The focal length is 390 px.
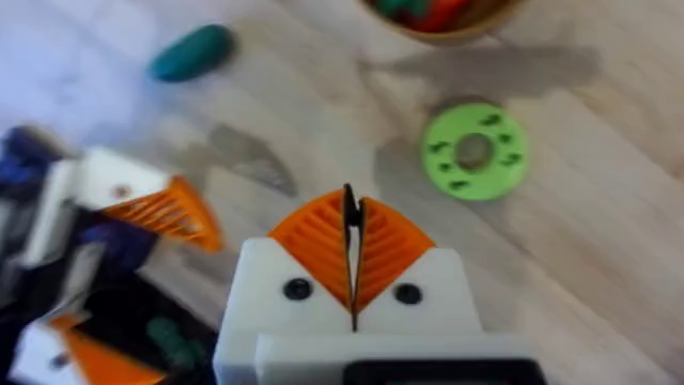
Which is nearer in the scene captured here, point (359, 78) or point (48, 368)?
point (48, 368)

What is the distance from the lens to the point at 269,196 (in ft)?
1.356

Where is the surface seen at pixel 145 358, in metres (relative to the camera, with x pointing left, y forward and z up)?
(0.147, 0.286, -0.126)

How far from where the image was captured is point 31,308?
26.4 cm

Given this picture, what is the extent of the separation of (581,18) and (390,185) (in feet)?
0.710

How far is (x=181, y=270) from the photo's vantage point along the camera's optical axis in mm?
456

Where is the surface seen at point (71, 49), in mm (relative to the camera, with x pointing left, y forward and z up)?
(288, 407, 144)

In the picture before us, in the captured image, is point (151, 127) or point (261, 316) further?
point (151, 127)

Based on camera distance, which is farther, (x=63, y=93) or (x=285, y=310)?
(x=63, y=93)

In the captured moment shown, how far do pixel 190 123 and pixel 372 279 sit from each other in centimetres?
32.7

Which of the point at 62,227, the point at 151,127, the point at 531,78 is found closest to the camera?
the point at 62,227

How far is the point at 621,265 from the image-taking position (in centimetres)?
36.8

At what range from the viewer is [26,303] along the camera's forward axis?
26.1 cm

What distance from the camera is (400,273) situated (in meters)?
0.145

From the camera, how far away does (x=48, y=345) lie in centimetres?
26.6

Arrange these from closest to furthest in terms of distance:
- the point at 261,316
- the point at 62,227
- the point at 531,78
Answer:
the point at 261,316, the point at 62,227, the point at 531,78

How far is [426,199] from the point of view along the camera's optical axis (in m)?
0.386

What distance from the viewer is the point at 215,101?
15.61 inches

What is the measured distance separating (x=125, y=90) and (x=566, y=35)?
0.427 m

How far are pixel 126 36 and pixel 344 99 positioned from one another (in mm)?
231

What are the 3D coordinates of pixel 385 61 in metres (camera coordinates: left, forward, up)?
(-0.036, 0.360, 0.116)

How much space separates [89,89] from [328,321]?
1.392 ft

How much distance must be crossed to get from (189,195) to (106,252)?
271 mm
